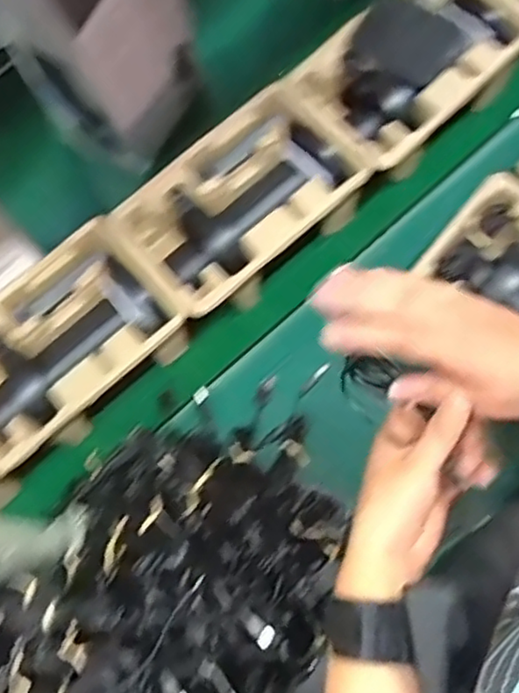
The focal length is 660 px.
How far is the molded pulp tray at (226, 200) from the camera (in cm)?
67.3
